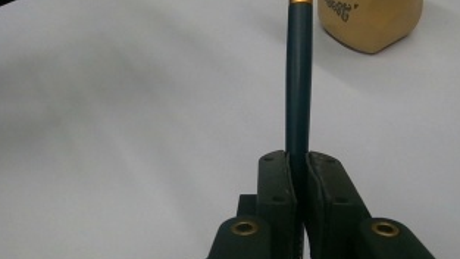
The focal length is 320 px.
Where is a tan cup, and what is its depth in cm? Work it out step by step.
Pixel: (368, 21)
Edges: (322, 24), (416, 24)
Size in the image = 416 - 322 = 94 px
Physical size ~ 7.3 cm
Depth = focal length * physical size / size in the image = 320 * 7.3 / 94 = 24.9 cm
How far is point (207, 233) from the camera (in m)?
0.186
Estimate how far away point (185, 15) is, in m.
0.324
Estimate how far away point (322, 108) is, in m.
0.230
